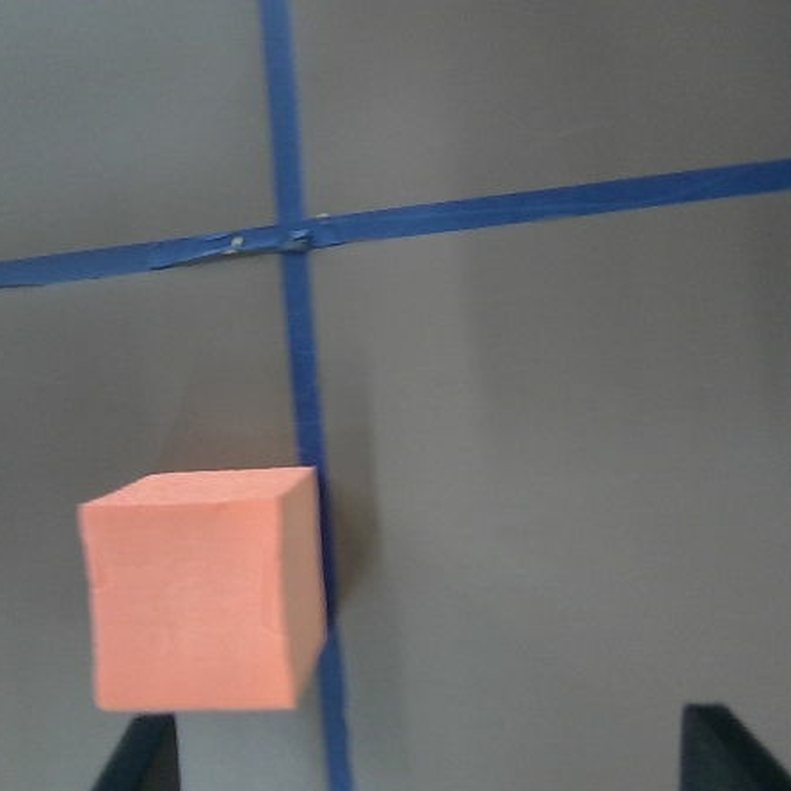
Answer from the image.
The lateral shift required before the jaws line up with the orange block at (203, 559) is 5.8 centimeters left.
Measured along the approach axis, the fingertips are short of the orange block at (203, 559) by 7.6 centimeters.
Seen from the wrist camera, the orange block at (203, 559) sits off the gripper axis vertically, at 1.3 centimeters up.
